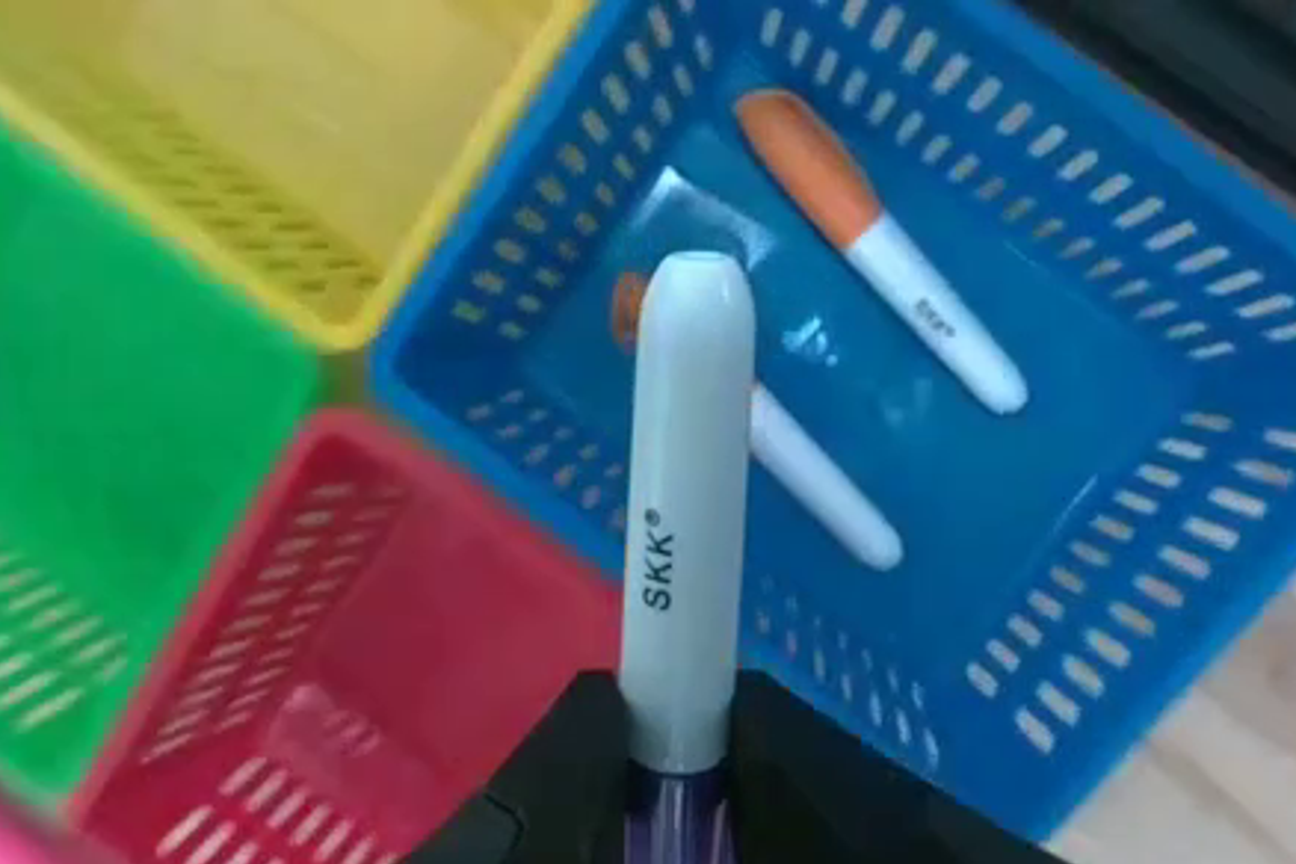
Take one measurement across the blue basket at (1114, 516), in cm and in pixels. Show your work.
Physical size: about 15.1 cm
Edges: (542, 95), (1252, 613)
Size in the image = sqrt((1252 - 542)^2 + (613 - 95)^2) = 879 px
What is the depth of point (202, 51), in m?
0.225
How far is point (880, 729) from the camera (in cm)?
18.5
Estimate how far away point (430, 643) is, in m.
0.242
